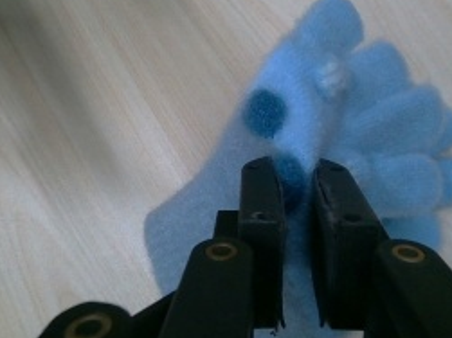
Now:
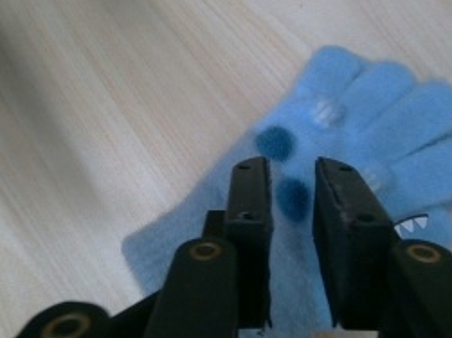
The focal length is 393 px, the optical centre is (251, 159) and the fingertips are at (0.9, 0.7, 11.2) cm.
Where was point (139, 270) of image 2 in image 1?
[154, 245]
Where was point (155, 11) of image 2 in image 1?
[180, 5]
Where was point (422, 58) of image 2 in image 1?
[426, 65]
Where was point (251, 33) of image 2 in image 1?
[269, 31]
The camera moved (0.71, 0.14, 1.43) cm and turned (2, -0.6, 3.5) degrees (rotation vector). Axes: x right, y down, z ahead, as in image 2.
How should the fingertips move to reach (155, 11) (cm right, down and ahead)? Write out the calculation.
Match in image 1: (180, 5)
Lens distortion: small
Without the rotation = (180, 5) rotated by (-2, 0.6, -3.5) degrees = (176, 25)
Disparity in x = 176 - 155 = 21 px
Pixels from centre = 176 - 251 = -75 px
Depth = (focal length · move right - pixels from centre · move ahead) / disparity = (393 · 0.71 - (-75) · 1.43) / 21 = (279.03 - (-107.25)) / 21 = 386.28 / 21 = 18.4 cm
Right of the camera = (x - centre x) · depth / focal length = (155 - 251) · 18.4 / 393 = -4.5 cm
Down from the camera = (y - centre y) · depth / focal length = (11 - 159) · 18.4 / 393 = -6.9 cm
From the fingertips = (right, down, depth) - fingertips = (-4.5, -6.9, 18.4) - (0.9, 0.7, 11.2) = (-5.4, -7.6, 7.2) cm
Is that point where the fingertips would close? no
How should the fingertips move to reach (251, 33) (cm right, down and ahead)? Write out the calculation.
Match in image 1: (269, 31)
Lens distortion: small
Without the rotation = (269, 31) rotated by (-2, 0.6, -3.5) degrees = (266, 45)
Disparity in x = 266 - 251 = 15 px
Pixels from centre = 266 - 251 = 15 px
Depth = (focal length · move right - pixels from centre · move ahead) / disparity = (393 · 0.71 - 15 · 1.43) / 15 = (279.03 - 21.45) / 15 = 257.58 / 15 = 17.2 cm
Right of the camera = (x - centre x) · depth / focal length = (251 - 251) · 17.2 / 393 = 0.0 cm
Down from the camera = (y - centre y) · depth / focal length = (33 - 159) · 17.2 / 393 = -5.5 cm
From the fingertips = (right, down, depth) - fingertips = (0.0, -5.5, 17.2) - (0.9, 0.7, 11.2) = (-0.9, -6.2, 6.0) cm
Is that point where the fingertips would close? no
